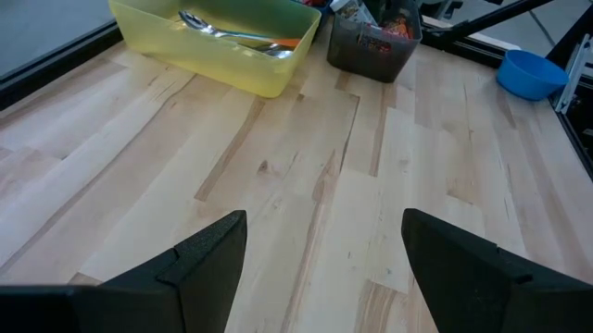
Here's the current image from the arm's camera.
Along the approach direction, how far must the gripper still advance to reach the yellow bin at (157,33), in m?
0.325 metres or so.
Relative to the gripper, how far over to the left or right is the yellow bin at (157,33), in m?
That's 0.194 metres left.
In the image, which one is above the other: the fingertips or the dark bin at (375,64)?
In the image, the dark bin at (375,64) is above the fingertips.
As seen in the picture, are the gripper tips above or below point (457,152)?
In the picture, the gripper tips are below point (457,152).
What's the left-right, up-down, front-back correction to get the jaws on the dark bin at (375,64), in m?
0.112 metres right, 0.050 metres up and 0.415 metres forward to reach the dark bin at (375,64).
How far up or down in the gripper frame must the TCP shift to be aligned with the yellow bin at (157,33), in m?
Just 0.089 metres up.
